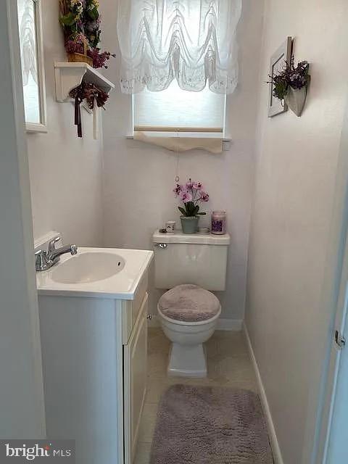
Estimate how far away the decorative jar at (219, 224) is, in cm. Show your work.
Endpoints: (218, 210), (218, 234)
Real size ~ 16.6 cm
Size in the image = 234 - 210 = 24 px
Focal length ~ 360 px
Distance from the camera = focal length * real size / size in the image = 360 * 16.6 / 24 = 249.0 cm
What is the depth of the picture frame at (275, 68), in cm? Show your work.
Endpoints: (287, 37), (280, 114)
Real size ~ 38.1 cm
Size in the image = sqrt((287 - 280)**2 + (114 - 37)**2) = 77 px
Distance from the camera = focal length * real size / size in the image = 360 * 38.1 / 77 = 178.1 cm
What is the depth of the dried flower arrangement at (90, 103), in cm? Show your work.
Endpoints: (109, 94), (77, 136)
Real size ~ 25.8 cm
Size in the image = sqrt((109 - 77)**2 + (136 - 94)**2) = 53 px
Distance from the camera = focal length * real size / size in the image = 360 * 25.8 / 53 = 175.2 cm
